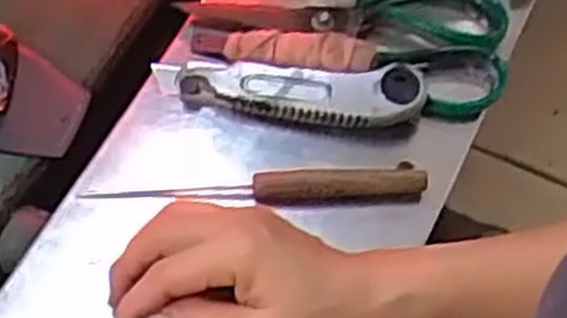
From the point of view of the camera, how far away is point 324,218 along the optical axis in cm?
55.1

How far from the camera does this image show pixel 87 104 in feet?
1.94

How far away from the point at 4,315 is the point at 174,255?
0.11 meters

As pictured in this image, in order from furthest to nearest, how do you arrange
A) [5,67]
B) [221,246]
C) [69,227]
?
[5,67] > [69,227] > [221,246]

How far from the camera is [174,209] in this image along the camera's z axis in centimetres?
50.3

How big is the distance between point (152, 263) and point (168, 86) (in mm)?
145

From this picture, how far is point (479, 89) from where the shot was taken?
0.60 meters

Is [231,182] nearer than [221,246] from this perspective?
No

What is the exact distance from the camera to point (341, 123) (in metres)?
0.57

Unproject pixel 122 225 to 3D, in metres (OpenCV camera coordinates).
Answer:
(-0.092, 0.038, 0.537)

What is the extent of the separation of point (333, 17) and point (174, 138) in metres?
0.13

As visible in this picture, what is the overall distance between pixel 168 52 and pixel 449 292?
240mm

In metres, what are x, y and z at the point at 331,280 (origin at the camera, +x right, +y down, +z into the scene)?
(0.024, 0.060, 0.470)

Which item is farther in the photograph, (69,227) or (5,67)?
(5,67)

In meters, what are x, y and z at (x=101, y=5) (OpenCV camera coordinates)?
(-0.127, -0.107, 0.653)

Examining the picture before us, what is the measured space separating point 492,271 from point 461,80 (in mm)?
162

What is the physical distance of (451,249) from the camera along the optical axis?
501mm

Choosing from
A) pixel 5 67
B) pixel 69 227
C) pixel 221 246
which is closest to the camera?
pixel 221 246

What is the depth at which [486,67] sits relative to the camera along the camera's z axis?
0.61m

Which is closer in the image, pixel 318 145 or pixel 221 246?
pixel 221 246

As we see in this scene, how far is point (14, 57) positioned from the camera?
60.6 centimetres

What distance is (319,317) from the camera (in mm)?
466

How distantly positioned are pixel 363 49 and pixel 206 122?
0.11 m
